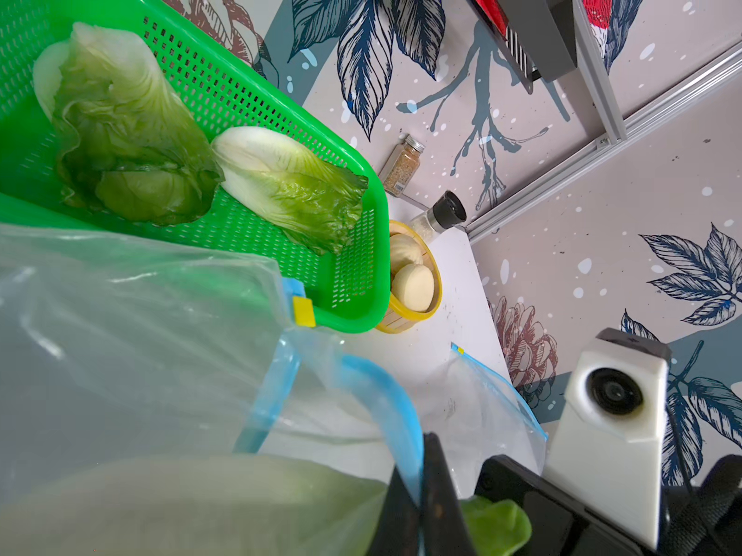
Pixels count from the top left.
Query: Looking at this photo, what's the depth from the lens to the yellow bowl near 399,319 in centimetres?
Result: ~47.1 cm.
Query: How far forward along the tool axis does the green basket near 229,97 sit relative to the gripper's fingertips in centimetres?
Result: ~35.7 cm.
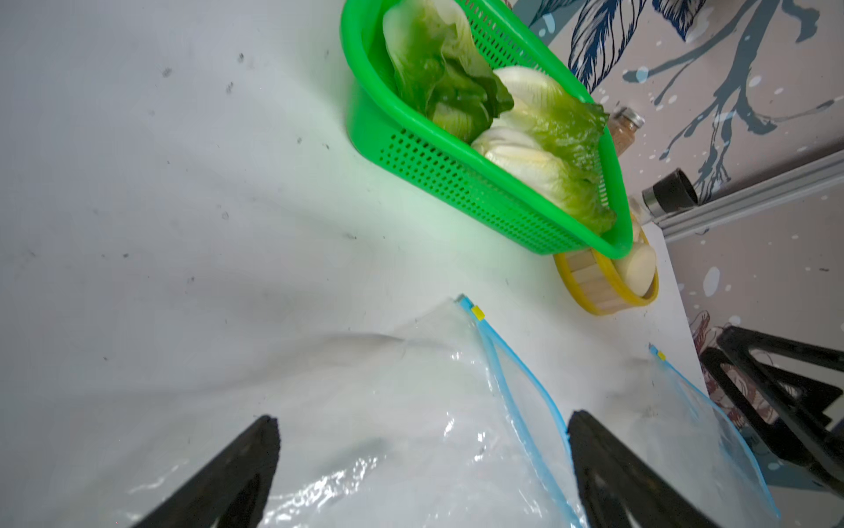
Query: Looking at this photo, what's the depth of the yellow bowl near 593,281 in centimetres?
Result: ~39.6 cm.
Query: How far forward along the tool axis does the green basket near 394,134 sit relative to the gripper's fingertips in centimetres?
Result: ~20.3 cm.
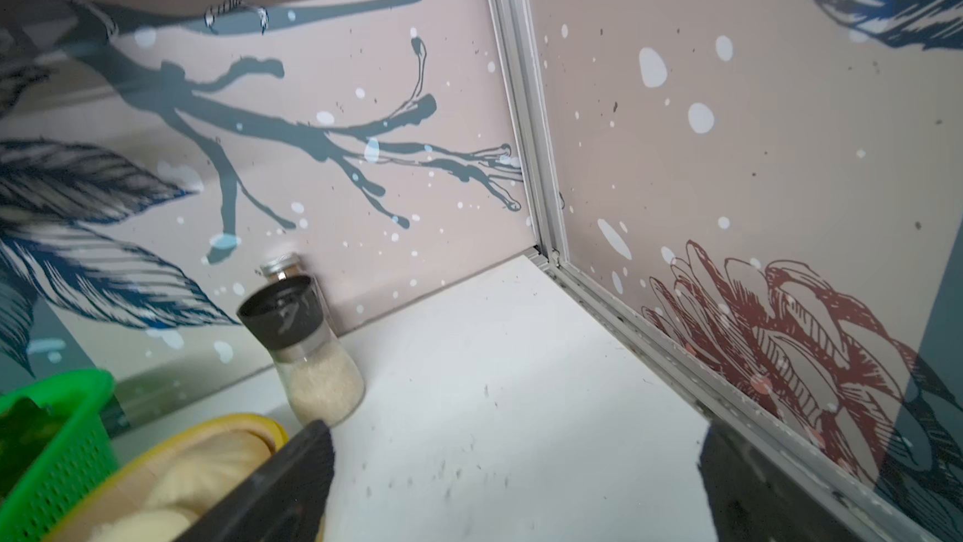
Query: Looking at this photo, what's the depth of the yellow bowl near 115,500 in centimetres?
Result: ~27.3 cm.
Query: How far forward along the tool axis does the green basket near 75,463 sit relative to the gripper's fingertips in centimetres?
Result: ~11.0 cm.
